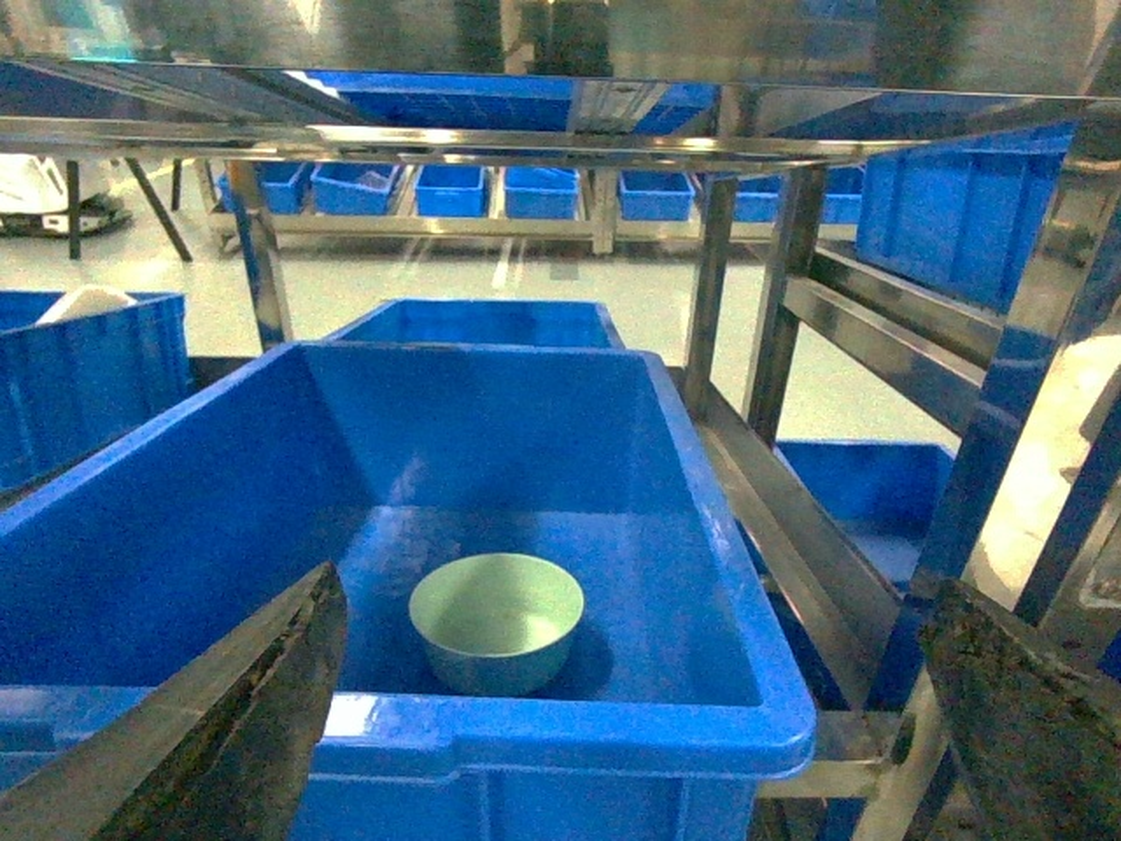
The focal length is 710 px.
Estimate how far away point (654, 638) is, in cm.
49.9
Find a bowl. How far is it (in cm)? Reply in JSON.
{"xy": [498, 621], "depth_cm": 53.5}
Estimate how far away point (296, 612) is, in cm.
8.5
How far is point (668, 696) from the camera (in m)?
0.432
